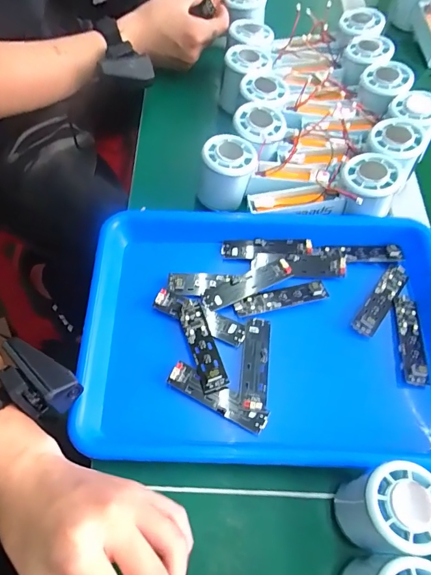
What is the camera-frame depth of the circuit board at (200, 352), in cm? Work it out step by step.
Edge pixels: (186, 298), (218, 392)
True span across the line of sight ≈ 9.0 cm
Span in the image = sqrt((218 - 186)^2 + (392 - 298)^2) = 99 px
Focal length ≈ 410 px
Depth = focal length * true span / span in the image = 410 * 9.0 / 99 = 37.3 cm
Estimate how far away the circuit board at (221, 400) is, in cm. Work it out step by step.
Edge pixels: (171, 371), (266, 426)
True span across the line of sight ≈ 9.6 cm
Span in the image = sqrt((266 - 171)^2 + (426 - 371)^2) = 110 px
Depth = focal length * true span / span in the image = 410 * 9.6 / 110 = 35.8 cm
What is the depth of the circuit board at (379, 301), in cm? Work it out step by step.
Edge pixels: (402, 267), (358, 334)
True span across the line of sight ≈ 7.8 cm
Span in the image = sqrt((402 - 358)^2 + (334 - 267)^2) = 80 px
Depth = focal length * true span / span in the image = 410 * 7.8 / 80 = 40.0 cm
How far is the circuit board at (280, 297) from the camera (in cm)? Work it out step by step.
Edge pixels: (233, 310), (325, 288)
True span across the line of sight ≈ 9.2 cm
Span in the image = sqrt((325 - 233)^2 + (310 - 288)^2) = 95 px
Depth = focal length * true span / span in the image = 410 * 9.2 / 95 = 39.7 cm
